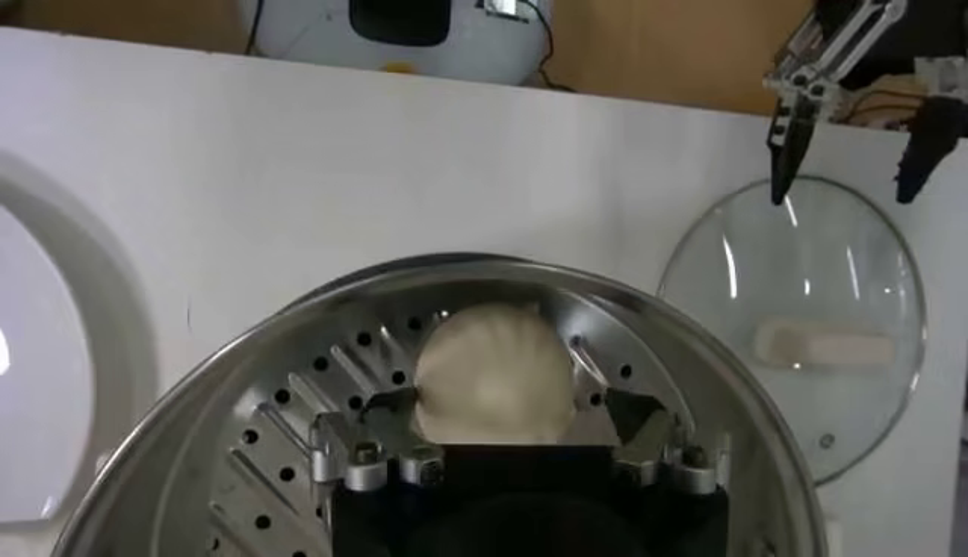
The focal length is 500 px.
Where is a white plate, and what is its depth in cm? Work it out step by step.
Location: (46, 356)
Endpoints: (46, 255), (46, 518)
Apparent size = 518 - 255 = 263 px
True size ≈ 17.0 cm
Depth = focal length · true size / apparent size = 500 · 17.0 / 263 = 32.3 cm
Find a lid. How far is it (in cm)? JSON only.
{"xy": [791, 276], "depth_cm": 45.0}
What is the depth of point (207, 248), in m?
0.355
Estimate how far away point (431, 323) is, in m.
0.235
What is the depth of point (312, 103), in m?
0.364
